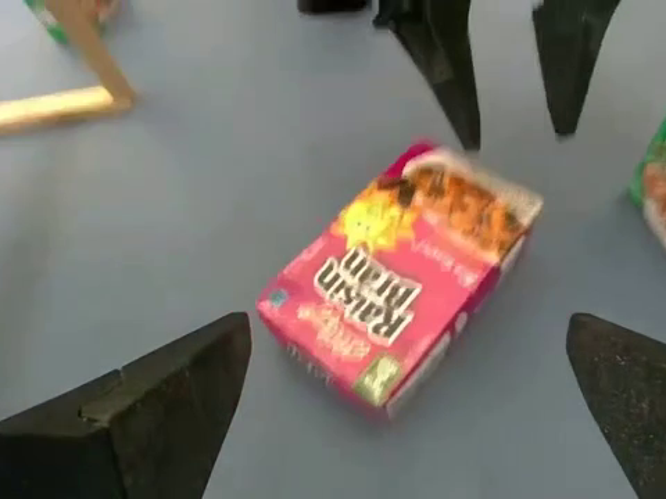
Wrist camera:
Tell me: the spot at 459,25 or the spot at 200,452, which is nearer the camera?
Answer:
spot at 200,452
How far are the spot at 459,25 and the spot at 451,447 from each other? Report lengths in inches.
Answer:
7.3
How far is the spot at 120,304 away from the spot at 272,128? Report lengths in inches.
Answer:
5.9
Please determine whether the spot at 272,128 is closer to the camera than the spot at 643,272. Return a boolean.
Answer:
False
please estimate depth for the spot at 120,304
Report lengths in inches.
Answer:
10.3
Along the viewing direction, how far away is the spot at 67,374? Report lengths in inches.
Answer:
9.7
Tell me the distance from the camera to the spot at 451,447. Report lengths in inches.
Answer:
7.7
